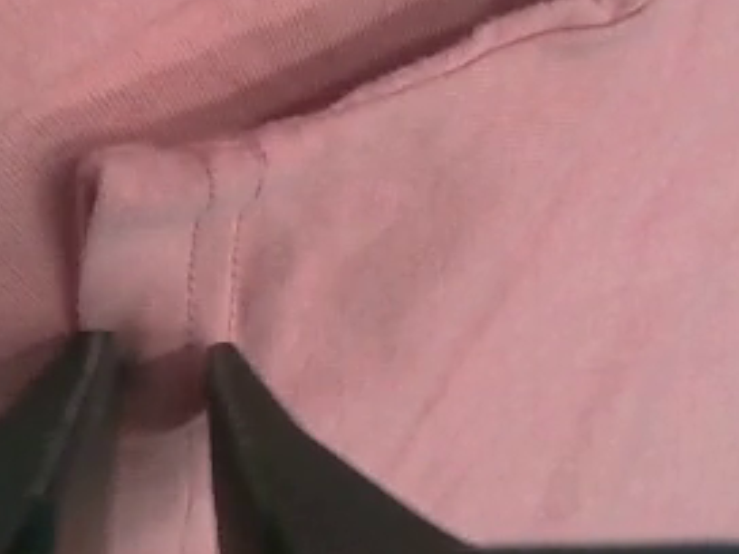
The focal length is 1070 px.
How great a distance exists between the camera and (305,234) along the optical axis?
6.27 inches

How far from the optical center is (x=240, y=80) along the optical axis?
13.9cm

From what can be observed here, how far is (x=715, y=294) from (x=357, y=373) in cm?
10.5

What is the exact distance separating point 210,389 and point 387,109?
0.175 feet

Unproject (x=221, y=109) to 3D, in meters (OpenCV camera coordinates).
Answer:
(-0.020, -0.022, 0.139)

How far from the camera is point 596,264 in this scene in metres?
0.218

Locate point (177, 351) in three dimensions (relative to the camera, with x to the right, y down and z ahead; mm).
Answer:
(-27, 11, 148)

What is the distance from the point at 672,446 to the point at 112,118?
0.190 m

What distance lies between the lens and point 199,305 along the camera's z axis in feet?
0.488

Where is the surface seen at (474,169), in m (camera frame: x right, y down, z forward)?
(0.016, -0.018, 0.180)

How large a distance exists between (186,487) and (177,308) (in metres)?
0.059

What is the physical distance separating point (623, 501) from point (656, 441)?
1.7 centimetres

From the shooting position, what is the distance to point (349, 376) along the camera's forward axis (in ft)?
0.605

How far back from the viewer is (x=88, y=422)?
10.5 centimetres

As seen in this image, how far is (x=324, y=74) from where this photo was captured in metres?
0.148

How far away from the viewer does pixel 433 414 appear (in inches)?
8.11

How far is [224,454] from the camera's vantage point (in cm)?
9.9
